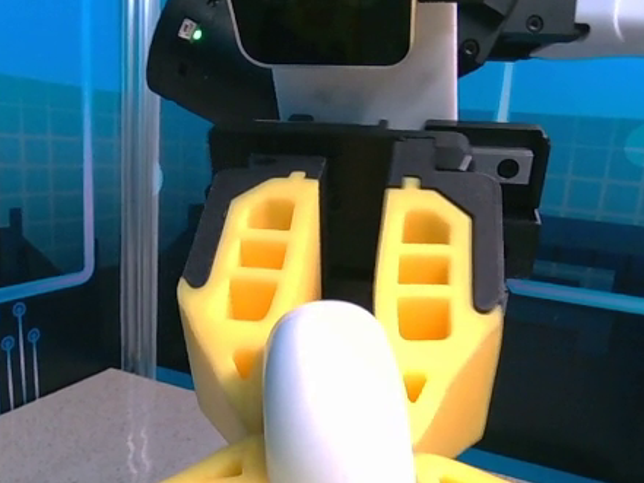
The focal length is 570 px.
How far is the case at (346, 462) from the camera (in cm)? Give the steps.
Actual size ≈ 1.9 cm
Edges: (266, 467), (413, 458)
Apparent size = √((413 - 266)² + (467 - 458)²) = 147 px
Distance = focal length × actual size / apparent size = 570 × 1.9 / 147 = 7.4 cm
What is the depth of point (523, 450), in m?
0.693
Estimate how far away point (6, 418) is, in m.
0.684
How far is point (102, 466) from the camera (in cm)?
60.1
